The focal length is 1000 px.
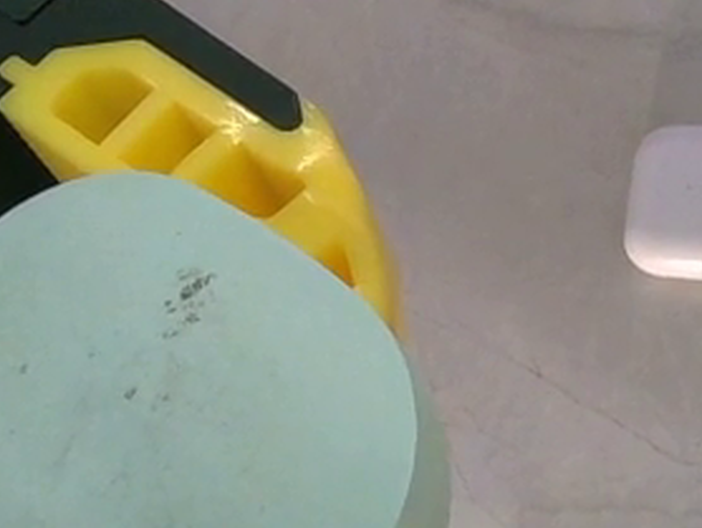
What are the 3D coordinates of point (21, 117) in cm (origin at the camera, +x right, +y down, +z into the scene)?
(-4.1, -1.8, 12.6)

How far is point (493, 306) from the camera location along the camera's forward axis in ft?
1.237

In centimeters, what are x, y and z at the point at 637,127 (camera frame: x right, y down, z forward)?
(11.4, -5.4, 38.8)

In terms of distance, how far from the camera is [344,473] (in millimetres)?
84

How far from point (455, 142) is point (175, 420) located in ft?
1.101

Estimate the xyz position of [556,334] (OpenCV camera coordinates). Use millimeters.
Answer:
(76, 26, 364)

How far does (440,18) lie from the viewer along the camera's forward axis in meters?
0.443

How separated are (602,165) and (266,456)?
32.3cm

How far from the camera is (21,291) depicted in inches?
3.94

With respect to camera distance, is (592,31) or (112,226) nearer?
(112,226)

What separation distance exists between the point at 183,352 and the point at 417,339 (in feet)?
0.962

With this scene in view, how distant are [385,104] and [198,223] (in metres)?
0.340

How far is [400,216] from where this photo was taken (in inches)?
16.04

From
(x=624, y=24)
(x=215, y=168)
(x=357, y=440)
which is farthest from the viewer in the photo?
(x=624, y=24)

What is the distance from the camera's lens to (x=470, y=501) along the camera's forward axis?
0.349m

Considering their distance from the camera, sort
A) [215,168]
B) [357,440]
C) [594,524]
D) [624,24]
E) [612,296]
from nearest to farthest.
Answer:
[357,440], [215,168], [594,524], [612,296], [624,24]

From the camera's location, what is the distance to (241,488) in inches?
3.36

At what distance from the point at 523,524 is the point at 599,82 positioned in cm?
18.0

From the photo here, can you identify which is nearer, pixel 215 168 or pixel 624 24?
pixel 215 168

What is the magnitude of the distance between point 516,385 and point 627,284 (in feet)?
0.183

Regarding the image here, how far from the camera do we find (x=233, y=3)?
19.24 inches

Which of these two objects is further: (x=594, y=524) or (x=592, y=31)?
(x=592, y=31)

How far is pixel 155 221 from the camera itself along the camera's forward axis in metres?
0.101
